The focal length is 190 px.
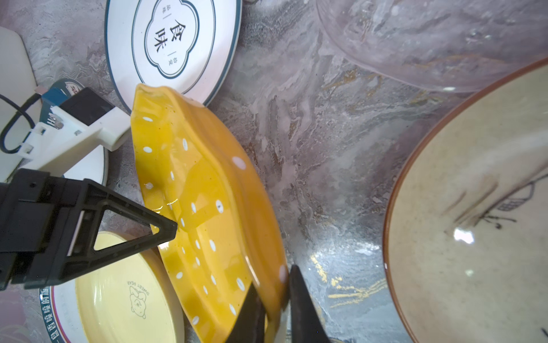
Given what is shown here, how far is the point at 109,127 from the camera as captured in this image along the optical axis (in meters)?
0.17

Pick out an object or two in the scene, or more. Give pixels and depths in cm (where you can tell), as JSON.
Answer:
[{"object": "white blue-rimmed plate", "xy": [175, 44], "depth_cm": 19.6}, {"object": "yellow dotted plate", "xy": [207, 208]}]

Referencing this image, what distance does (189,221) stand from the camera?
17.5 cm

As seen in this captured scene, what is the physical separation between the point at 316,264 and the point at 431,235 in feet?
0.27

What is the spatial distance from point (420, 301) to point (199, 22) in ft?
0.88

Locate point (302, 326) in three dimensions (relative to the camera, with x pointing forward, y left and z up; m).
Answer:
(0.060, -0.008, -0.047)

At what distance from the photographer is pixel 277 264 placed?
0.08 m

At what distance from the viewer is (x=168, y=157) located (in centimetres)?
16.8

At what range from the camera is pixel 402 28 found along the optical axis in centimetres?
12.5

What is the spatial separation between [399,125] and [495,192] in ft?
0.20

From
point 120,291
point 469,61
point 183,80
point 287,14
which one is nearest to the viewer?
point 469,61

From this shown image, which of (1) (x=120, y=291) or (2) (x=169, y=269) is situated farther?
(1) (x=120, y=291)

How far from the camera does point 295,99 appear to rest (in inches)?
6.16

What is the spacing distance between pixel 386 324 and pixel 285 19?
0.766 feet

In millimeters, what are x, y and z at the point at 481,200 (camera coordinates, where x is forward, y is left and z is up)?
(113, -120, -18)

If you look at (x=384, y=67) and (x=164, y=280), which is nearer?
(x=384, y=67)

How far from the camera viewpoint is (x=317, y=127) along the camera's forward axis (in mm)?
151

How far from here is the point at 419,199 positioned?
0.12 meters
